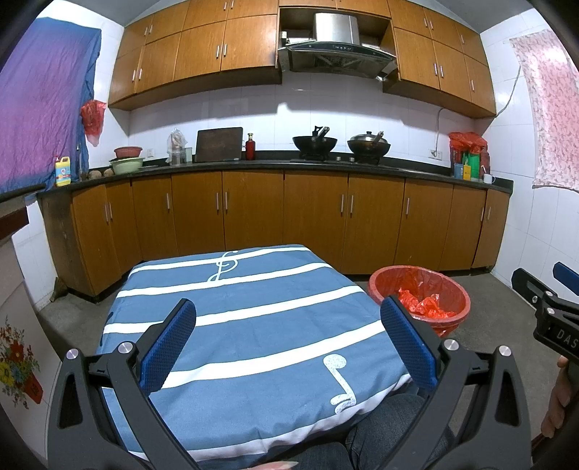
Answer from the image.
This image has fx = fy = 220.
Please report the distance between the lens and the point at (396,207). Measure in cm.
~127.4 centimeters
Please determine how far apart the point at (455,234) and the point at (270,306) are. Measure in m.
~1.519 meters
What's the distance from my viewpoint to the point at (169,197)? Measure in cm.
~133.2 centimeters
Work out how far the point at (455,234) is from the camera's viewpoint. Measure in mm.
~1291 millimeters
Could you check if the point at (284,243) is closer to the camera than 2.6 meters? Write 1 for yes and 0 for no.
1
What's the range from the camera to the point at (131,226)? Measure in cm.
~134.5 centimeters
